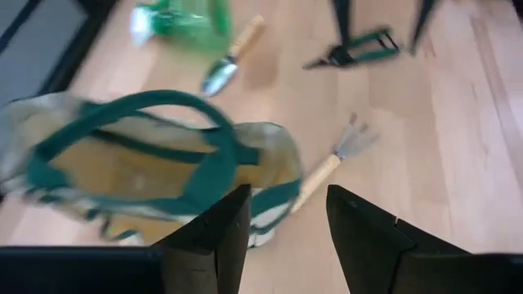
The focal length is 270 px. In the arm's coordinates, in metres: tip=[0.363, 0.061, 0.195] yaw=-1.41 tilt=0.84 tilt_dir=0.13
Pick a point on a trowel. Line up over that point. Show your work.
Trowel: pixel (231, 55)
Going straight down, the gripper lands at: (266, 255)
Gap right in the image ≈ -0.054 m
Gap up in the image ≈ 0.282 m
Image right, in the arm's axes = (cos(yaw), sin(yaw)) = (cos(-1.41), sin(-1.41)) = (0.160, -0.987)
Image up, in the arm's axes = (-sin(yaw), cos(yaw)) = (0.987, 0.160)
Move = gap right × image right + gap up × image up = -0.054 × (0.160, -0.987) + 0.282 × (0.987, 0.160) = (0.270, 0.098) m
Target = tip + move = (0.363, 0.061) + (0.270, 0.098) = (0.633, 0.159) m
Length of the move = √(0.270² + 0.098²) = 0.287 m
Lined up to begin with (within 0.02 m)? 0.287 ≥ 0.02, so no
